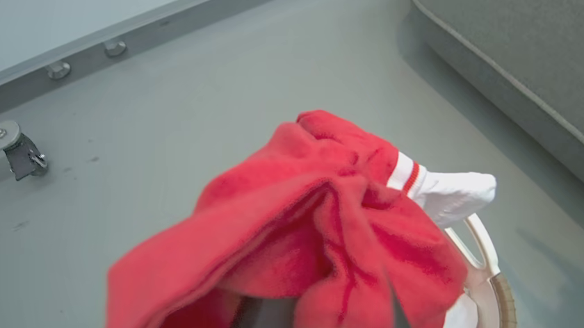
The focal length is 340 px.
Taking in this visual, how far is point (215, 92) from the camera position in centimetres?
57.7

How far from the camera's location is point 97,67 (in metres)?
0.623

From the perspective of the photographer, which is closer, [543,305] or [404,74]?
[543,305]

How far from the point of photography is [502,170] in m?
0.472

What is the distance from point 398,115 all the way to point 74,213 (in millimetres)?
496

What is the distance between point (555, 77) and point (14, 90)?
31.67 inches

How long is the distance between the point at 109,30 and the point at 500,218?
65.1cm

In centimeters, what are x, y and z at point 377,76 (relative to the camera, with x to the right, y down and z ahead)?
(14.5, -14.9, 57.5)

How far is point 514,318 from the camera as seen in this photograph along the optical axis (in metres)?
0.244

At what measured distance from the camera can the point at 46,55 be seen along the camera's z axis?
1.767ft

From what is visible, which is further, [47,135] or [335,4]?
[335,4]

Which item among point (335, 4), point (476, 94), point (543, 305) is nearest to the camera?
point (543, 305)

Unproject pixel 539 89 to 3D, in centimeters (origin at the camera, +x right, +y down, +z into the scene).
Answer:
(29.0, -8.7, 38.1)

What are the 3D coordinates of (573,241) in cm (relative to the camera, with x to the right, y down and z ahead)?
(37.2, 10.2, 41.4)

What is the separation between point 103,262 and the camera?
0.442 metres

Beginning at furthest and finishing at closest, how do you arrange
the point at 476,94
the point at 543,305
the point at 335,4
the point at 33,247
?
the point at 335,4 > the point at 476,94 > the point at 33,247 > the point at 543,305

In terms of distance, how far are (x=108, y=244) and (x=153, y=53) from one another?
0.354 meters

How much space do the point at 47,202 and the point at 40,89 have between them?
232 mm

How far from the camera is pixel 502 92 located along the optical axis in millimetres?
439

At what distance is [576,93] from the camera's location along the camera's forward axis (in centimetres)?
34.4

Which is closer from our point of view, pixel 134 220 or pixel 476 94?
pixel 134 220

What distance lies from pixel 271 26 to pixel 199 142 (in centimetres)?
27.6

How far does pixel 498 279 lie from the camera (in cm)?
25.8
